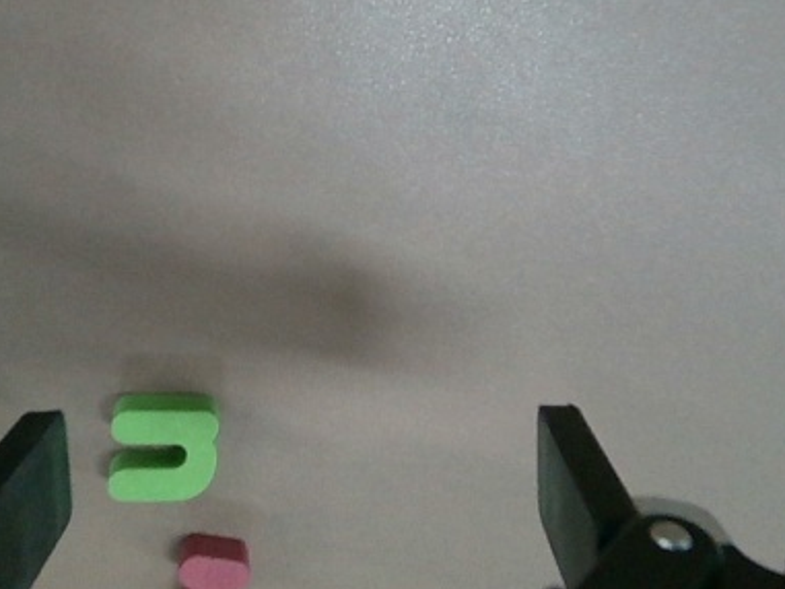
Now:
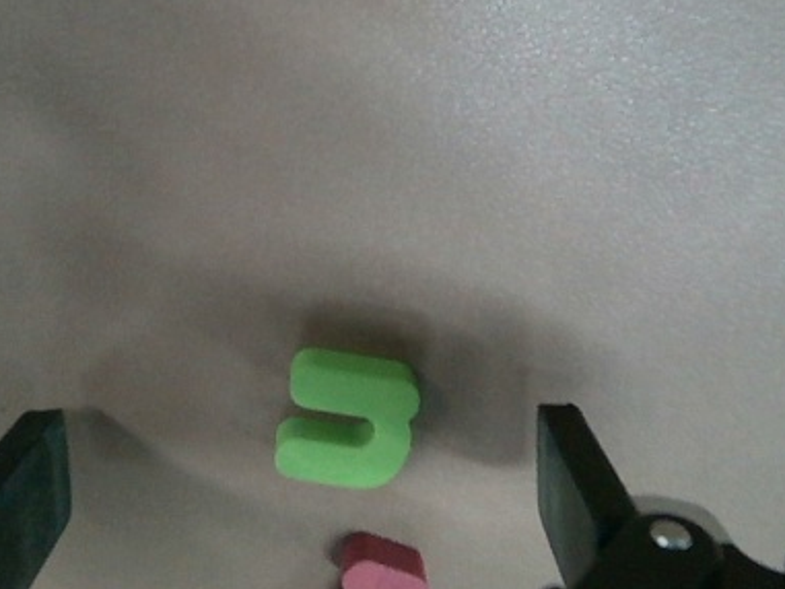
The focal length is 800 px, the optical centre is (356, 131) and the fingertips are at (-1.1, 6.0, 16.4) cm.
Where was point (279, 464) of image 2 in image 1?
[111, 491]
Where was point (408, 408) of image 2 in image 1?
[211, 432]
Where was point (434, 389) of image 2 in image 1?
[235, 410]
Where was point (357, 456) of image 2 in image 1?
[175, 475]
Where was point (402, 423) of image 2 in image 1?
[208, 444]
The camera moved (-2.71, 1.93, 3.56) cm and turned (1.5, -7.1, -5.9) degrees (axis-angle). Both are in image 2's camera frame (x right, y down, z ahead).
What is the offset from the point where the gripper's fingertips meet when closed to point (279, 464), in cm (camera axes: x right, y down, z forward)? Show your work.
Same point in image 1: (111, 491)
Lens distortion: small
With the camera's turn undone = (111, 491) rotated by (-1.5, 7.1, 5.9) degrees = (178, 483)
Disparity in x = 178 - 279 = -101 px
Pixels from centre = 178 - 356 = -178 px
Depth = (focal length · move right - pixels from centre · move ahead) / disparity = (800 · (-2.71) - (-178) · 3.56) / (-101) = (-2168 - (-633.68)) / (-101) = -1534.32 / (-101) = 15.2 cm
Right of the camera = (x - centre x) · depth / focal length = (279 - 356) · 15.2 / 800 = -1.5 cm
Down from the camera = (y - centre y) · depth / focal length = (464 - 131) · 15.2 / 800 = 6.3 cm
From the fingertips = (right, down, depth) - fingertips = (-1.5, 6.3, 15.2) - (-1.1, 6.0, 16.4) = (-0.4, 0.3, -1.2) cm
Would closing now pinch that exact spot? yes
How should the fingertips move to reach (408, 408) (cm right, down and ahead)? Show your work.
Same point in image 1: (211, 432)
Lens distortion: small
With the camera's turn undone = (211, 432) rotated by (-1.5, 7.1, 5.9) degrees = (280, 439)
Disparity in x = 280 - 408 = -128 px
Pixels from centre = 280 - 356 = -76 px
Depth = (focal length · move right - pixels from centre · move ahead) / disparity = (800 · (-2.71) - (-76) · 3.56) / (-128) = (-2168 - (-270.56)) / (-128) = -1897.44 / (-128) = 14.8 cm
Right of the camera = (x - centre x) · depth / focal length = (408 - 356) · 14.8 / 800 = 1.0 cm
Down from the camera = (y - centre y) · depth / focal length = (408 - 131) · 14.8 / 800 = 5.1 cm
From the fingertips = (right, down, depth) - fingertips = (1.0, 5.1, 14.8) - (-1.1, 6.0, 16.4) = (2.1, -0.9, -1.6) cm
Would closing now pinch that exact spot? maybe
